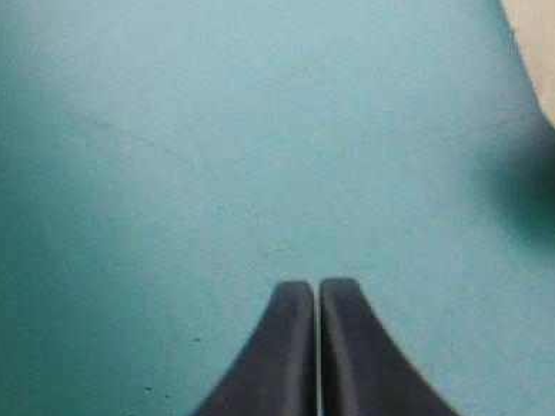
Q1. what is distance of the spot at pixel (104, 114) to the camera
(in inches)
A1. 17.9 inches

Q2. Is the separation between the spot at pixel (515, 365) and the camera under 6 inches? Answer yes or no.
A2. no

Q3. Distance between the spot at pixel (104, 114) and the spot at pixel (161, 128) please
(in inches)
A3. 1.7 inches

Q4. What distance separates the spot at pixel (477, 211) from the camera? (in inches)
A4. 14.2 inches

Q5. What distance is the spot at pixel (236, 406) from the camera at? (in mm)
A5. 82 millimeters

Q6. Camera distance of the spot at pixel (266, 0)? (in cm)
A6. 50.7 centimeters

